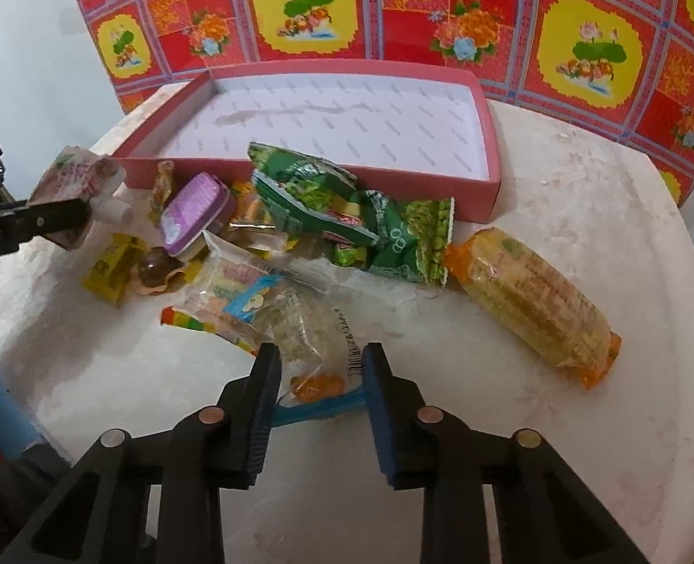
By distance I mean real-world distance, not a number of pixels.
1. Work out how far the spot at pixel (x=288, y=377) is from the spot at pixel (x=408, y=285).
3.2 inches
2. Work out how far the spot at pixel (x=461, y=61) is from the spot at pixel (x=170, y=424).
14.6 inches
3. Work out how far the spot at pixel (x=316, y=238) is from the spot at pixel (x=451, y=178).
3.1 inches
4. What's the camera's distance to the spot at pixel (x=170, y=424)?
5.0 inches
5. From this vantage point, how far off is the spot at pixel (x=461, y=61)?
10.2 inches
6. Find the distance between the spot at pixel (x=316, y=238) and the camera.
5.9 inches
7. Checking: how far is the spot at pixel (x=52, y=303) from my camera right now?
6.5 inches
